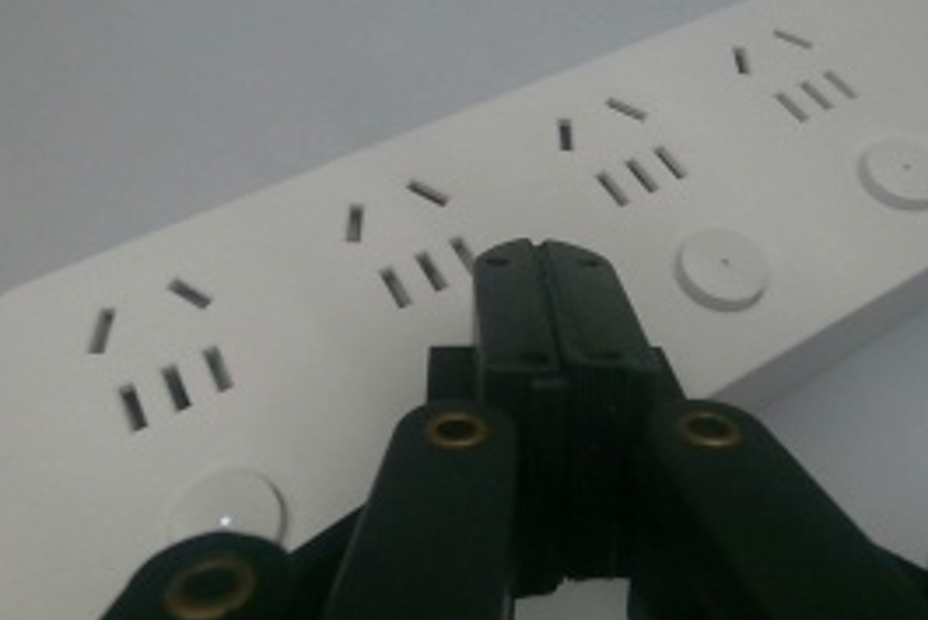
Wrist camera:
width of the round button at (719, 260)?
1.4cm.
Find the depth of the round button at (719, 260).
12.3cm.
